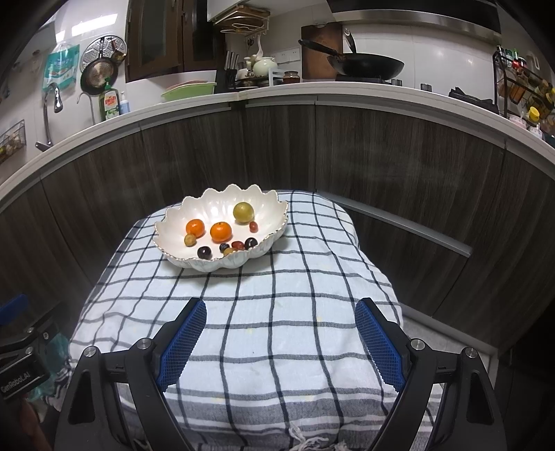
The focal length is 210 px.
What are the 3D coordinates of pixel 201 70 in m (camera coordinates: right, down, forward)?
(-0.527, -1.117, 1.021)

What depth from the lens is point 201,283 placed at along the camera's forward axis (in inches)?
13.95

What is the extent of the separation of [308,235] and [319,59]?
1.121 metres

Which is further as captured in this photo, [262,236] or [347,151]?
[347,151]

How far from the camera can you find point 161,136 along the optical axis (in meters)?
0.609

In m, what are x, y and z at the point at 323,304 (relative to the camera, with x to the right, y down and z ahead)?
(0.064, 0.097, 0.303)

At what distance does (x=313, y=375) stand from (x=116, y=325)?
0.320 meters

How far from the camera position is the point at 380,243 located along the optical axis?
677mm

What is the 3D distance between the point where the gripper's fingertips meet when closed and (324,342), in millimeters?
165

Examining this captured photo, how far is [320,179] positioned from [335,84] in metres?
0.342

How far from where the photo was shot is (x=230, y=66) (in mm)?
1070

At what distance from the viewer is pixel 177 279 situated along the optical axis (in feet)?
1.190

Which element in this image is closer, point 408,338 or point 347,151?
point 408,338

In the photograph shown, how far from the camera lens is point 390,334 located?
7.4cm

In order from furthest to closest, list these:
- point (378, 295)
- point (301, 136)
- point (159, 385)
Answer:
point (301, 136) → point (378, 295) → point (159, 385)

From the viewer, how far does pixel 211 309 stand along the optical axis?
1.009 feet

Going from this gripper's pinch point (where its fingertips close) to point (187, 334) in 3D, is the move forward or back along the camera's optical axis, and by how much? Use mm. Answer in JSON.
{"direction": "back", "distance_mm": 45}

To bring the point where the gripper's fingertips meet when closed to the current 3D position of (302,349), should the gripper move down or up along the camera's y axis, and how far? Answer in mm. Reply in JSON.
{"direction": "down", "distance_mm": 104}

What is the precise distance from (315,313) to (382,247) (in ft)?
1.634

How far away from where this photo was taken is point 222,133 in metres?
0.798

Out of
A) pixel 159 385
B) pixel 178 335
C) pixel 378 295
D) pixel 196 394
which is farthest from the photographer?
pixel 378 295

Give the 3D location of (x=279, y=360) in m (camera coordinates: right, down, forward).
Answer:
(-0.001, 0.151, 0.235)

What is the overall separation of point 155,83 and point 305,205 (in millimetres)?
1169

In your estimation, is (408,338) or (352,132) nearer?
(408,338)

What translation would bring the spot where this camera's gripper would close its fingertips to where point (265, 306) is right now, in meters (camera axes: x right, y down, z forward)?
(-0.024, 0.065, 0.181)

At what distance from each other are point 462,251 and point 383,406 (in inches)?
21.54

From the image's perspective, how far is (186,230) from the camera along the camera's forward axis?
1.470 ft
